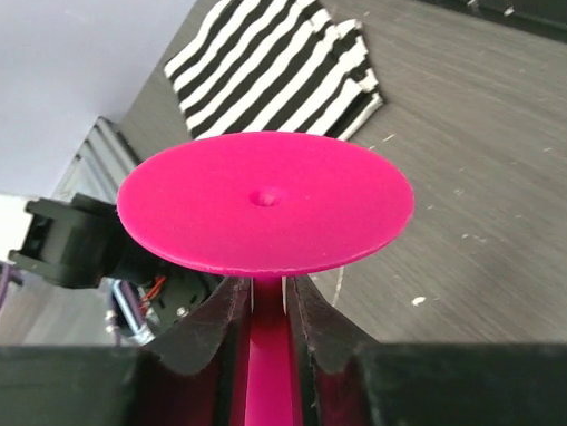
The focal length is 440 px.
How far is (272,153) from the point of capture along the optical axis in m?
0.128

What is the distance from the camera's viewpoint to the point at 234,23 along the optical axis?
0.529 meters

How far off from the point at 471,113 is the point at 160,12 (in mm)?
504

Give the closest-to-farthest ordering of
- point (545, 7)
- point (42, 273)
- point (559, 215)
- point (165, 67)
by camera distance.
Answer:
point (559, 215) → point (545, 7) → point (42, 273) → point (165, 67)

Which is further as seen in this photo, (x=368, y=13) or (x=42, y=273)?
(x=368, y=13)

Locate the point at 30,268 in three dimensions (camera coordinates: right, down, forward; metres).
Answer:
(-0.222, 0.048, 0.376)

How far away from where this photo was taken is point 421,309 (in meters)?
0.316

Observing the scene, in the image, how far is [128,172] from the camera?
1.960 feet

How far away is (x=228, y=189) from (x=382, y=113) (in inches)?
11.70

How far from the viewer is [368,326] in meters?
0.337

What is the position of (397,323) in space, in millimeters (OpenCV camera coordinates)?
(84, 82, 324)

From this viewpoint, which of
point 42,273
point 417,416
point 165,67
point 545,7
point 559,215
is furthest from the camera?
point 165,67

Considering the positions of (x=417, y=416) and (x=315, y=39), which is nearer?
(x=417, y=416)

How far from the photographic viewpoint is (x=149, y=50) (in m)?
0.674

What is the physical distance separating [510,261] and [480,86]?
0.445 ft

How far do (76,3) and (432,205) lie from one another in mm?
541

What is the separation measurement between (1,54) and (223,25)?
30.0cm

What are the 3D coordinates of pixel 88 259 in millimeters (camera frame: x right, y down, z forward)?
(-176, 42, 390)

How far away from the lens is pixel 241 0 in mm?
530

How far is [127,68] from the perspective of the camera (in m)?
0.671

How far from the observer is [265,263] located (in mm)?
90

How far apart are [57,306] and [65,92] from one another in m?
0.315

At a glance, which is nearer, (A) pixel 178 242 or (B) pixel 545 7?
(A) pixel 178 242
